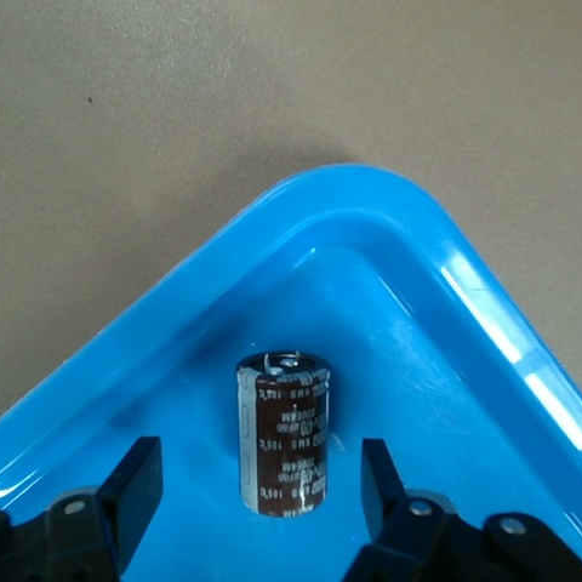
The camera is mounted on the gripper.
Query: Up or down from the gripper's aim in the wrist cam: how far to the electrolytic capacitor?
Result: up: 2.3 cm
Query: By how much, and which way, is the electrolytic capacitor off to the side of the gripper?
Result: right: 0.9 cm
